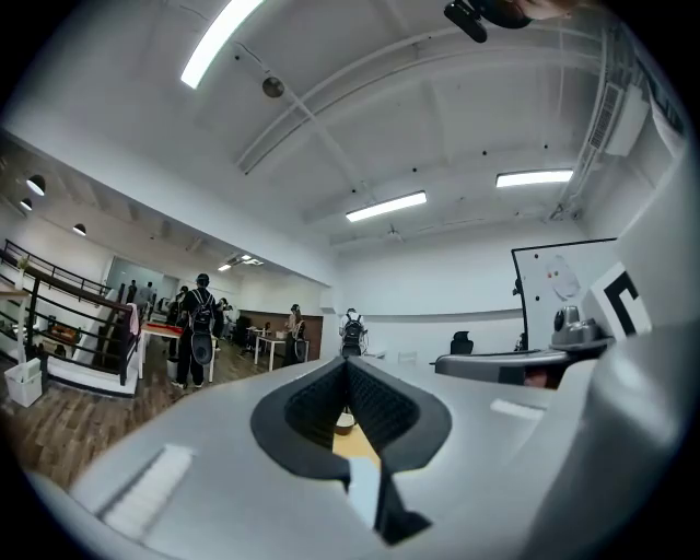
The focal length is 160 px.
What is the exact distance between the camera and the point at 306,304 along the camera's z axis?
5.079 m

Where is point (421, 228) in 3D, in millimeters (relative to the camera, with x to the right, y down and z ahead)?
(1670, -1105, 3408)

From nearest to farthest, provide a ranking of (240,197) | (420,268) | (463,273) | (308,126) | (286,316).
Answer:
(308,126)
(240,197)
(463,273)
(420,268)
(286,316)

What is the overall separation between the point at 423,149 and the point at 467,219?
178.1 centimetres

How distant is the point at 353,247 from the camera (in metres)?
4.508

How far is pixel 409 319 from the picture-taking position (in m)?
3.350

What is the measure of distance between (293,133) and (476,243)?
12.634ft

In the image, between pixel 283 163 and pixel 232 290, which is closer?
pixel 283 163

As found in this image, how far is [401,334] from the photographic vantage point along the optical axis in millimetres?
3347

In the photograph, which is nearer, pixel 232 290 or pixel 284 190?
pixel 284 190

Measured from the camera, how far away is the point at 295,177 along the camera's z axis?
2.689 meters

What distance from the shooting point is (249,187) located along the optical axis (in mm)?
2509

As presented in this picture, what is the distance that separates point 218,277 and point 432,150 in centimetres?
761.2

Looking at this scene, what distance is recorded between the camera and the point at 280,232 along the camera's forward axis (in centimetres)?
308.1

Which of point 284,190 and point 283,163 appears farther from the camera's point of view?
point 284,190

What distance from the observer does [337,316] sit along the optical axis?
415.9cm

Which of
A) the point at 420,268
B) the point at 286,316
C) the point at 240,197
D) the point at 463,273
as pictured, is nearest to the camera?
the point at 240,197

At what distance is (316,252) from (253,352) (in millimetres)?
4121

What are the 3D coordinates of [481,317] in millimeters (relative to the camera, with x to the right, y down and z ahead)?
(2594, 775, 2603)

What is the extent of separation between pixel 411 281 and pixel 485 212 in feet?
7.074

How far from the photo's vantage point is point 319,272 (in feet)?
13.002

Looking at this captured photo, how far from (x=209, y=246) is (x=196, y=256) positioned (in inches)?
26.37

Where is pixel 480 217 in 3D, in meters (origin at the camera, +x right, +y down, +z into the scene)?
(2.748, -1.241, 2.725)
